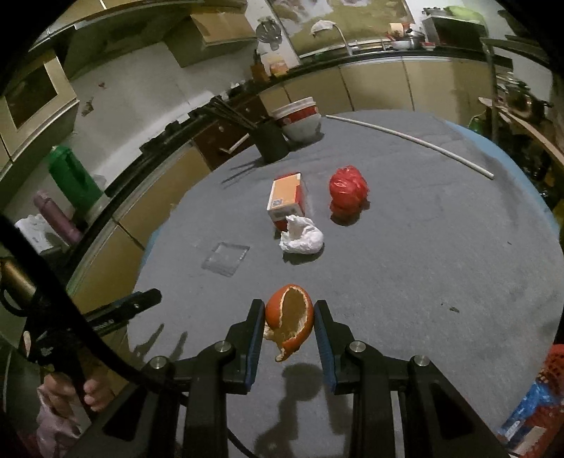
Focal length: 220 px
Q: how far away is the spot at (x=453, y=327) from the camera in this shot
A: 14.4 cm.
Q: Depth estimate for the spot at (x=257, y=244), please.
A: 32.9 cm.
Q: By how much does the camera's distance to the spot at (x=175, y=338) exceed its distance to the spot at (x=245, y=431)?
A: 11.6 cm.
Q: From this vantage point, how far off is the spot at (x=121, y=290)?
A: 52.7 cm.
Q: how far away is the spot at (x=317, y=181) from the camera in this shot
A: 37.8 cm.
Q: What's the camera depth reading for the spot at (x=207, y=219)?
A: 45.7 cm.
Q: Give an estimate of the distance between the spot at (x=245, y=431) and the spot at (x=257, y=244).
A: 25.6 cm.
